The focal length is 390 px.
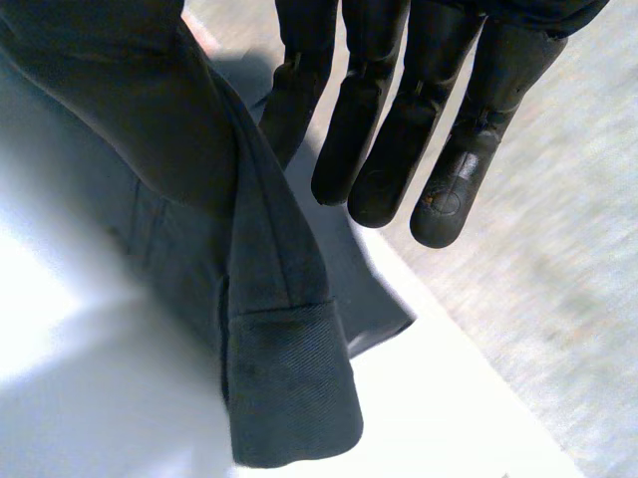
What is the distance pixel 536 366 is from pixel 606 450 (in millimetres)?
133

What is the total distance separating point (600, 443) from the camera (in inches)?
20.85

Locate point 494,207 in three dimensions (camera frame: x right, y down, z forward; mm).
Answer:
(258, -41, 563)

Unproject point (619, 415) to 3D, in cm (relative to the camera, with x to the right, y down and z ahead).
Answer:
(40.5, 24.0, 51.9)

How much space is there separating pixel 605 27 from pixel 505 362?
468 millimetres

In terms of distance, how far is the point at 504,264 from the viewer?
1.847ft

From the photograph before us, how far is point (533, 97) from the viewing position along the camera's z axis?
53.4 cm

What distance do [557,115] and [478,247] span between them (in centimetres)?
20.6

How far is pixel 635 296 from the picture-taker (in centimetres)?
50.3

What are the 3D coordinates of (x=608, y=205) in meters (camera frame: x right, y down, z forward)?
(0.383, -0.039, 0.508)

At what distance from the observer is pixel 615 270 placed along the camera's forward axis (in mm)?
510

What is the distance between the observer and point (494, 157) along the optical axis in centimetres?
55.8

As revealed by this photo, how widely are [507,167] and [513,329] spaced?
0.232 metres

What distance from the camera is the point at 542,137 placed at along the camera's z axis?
1.748ft

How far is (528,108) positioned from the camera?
0.537 metres

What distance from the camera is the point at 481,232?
0.573 m

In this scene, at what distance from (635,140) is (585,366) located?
0.304 meters

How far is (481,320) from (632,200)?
0.247m
